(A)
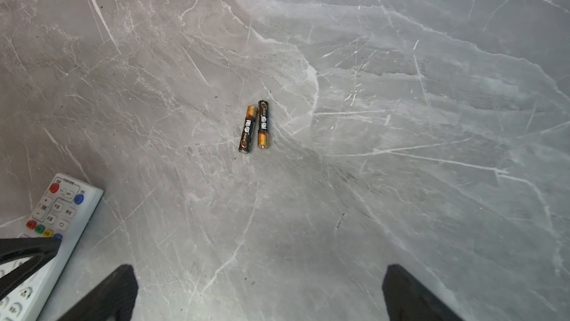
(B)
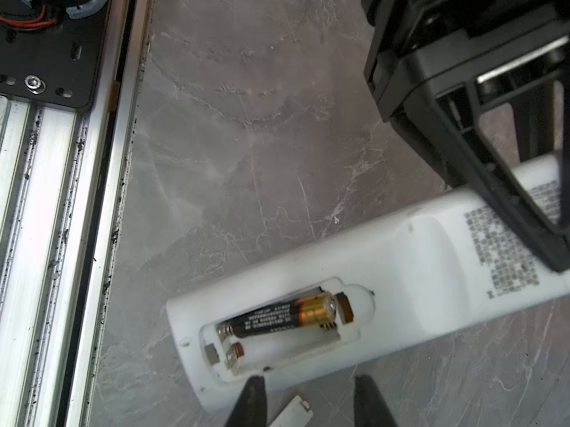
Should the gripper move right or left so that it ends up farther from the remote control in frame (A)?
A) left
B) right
B) right
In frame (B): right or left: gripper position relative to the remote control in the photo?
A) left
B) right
A) left
